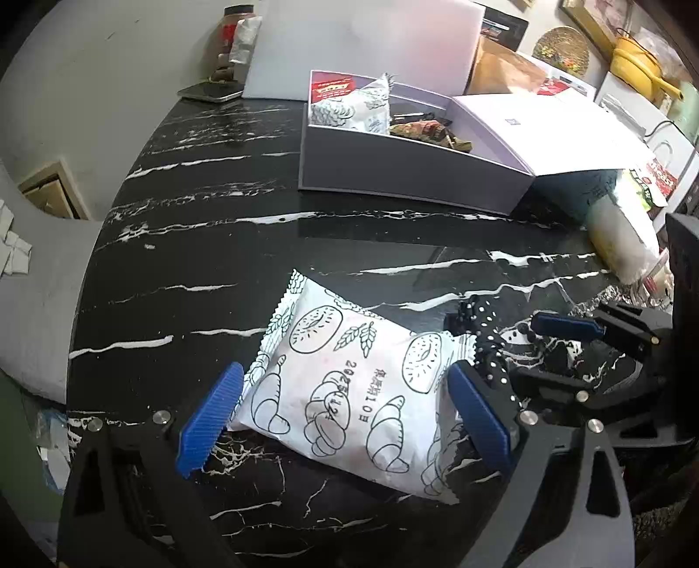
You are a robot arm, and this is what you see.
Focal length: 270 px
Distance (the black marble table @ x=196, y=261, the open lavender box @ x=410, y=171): 17.7 cm
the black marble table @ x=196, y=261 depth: 15.8 cm
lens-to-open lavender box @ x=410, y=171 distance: 20.5 cm
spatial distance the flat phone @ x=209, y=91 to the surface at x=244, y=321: 42.7 cm
